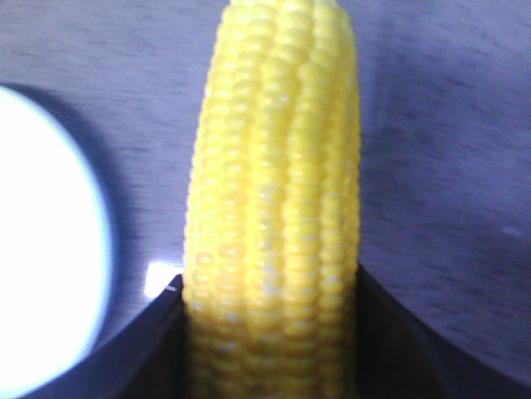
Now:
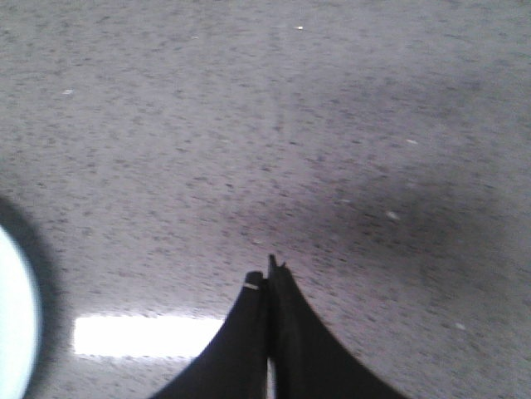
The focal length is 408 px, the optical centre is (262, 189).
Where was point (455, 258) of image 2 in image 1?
out of view
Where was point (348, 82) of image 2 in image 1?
out of view
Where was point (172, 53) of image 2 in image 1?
out of view
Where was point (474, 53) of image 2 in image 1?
out of view
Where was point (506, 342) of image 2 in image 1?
out of view
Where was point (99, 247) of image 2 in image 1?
hidden
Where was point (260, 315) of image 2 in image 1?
on the gripper
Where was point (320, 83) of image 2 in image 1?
out of view
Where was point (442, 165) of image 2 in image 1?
out of view
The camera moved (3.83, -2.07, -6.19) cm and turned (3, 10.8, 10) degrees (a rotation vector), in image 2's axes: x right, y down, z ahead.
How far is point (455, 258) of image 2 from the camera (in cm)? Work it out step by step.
In image 1: out of view, so can't triangulate
Depth by eye ≈ 25.5 cm
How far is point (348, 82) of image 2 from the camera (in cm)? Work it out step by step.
In image 1: out of view, so can't triangulate
Depth by eye ≈ 27.2 cm
